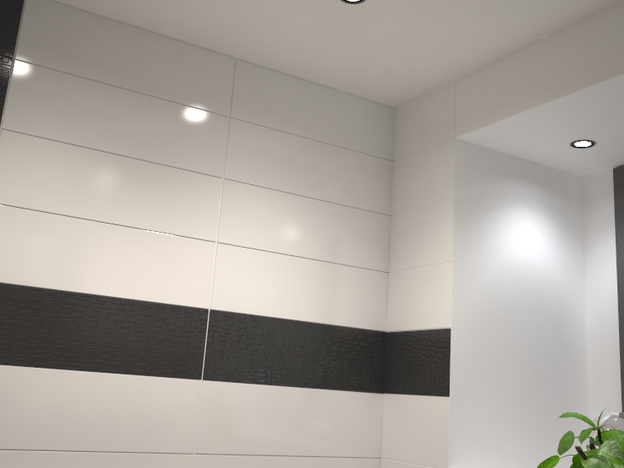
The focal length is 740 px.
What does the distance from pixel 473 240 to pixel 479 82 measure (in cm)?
69

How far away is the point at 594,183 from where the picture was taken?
362 cm

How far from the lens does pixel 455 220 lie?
3.21 m

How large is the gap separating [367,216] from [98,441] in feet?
5.09

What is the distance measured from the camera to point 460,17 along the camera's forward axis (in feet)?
9.17

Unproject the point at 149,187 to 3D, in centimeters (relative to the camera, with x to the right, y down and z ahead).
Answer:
(-65, -19, 298)

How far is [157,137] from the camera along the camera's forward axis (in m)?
3.03

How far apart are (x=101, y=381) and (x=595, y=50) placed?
2189 mm

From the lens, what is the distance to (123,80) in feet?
9.81

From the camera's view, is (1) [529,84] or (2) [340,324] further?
(2) [340,324]

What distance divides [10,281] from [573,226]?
2539 mm

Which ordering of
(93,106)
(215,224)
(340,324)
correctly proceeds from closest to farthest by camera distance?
(93,106), (215,224), (340,324)

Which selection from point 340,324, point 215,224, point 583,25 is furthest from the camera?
point 340,324

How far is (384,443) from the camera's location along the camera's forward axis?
3349mm

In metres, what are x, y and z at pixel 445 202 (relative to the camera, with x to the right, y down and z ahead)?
(0.59, -0.14, 3.26)

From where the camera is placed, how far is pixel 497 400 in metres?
3.17

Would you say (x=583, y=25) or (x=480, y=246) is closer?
(x=583, y=25)

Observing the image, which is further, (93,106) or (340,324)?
(340,324)

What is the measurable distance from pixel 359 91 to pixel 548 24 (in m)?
1.02

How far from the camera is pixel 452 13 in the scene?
2768 mm

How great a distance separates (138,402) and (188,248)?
24.8 inches

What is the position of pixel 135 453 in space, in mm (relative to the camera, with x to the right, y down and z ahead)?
(-658, 817, 2809)

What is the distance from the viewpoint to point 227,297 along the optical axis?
3.09 meters
